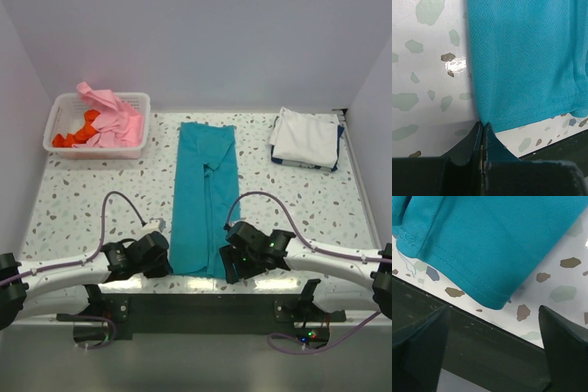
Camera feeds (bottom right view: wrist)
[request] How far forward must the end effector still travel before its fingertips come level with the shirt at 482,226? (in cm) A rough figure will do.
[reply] 3
